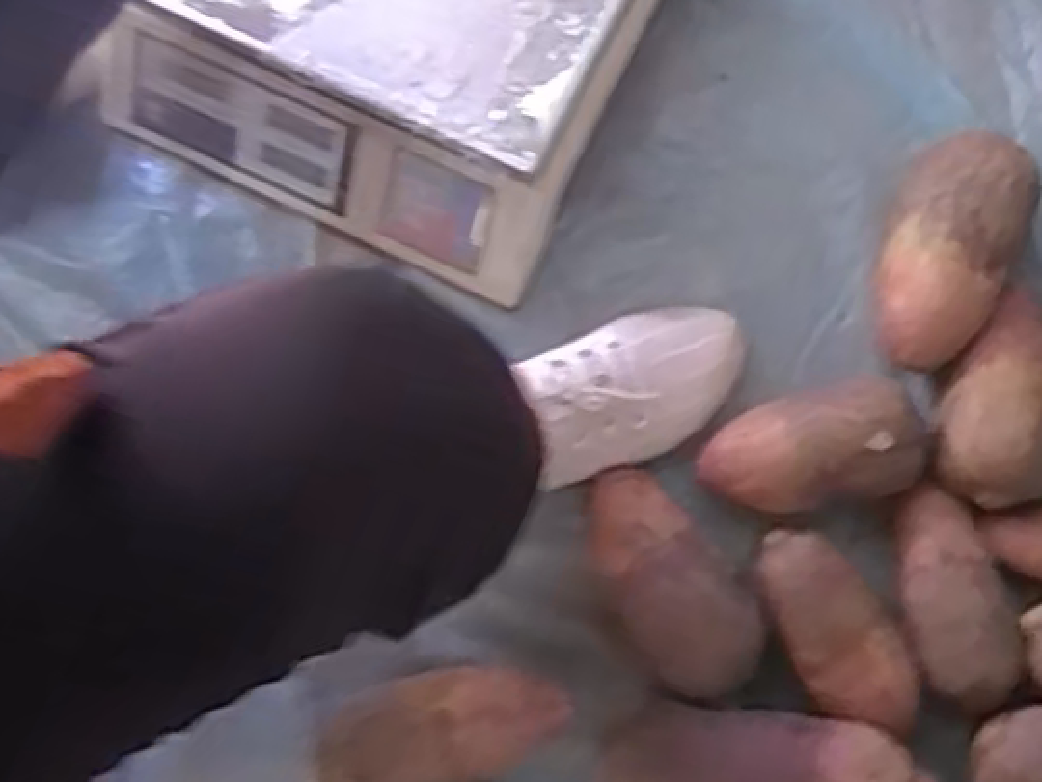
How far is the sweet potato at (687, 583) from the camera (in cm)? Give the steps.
Edges: (598, 476), (737, 690)
Actual span: about 16.1 cm
Apparent span = sqrt((737 - 598)^2 + (690 - 476)^2) = 255 px
Focal length: about 1130 px
Distance from the camera = focal length * actual span / apparent span = 1130 * 16.1 / 255 = 71.3 cm
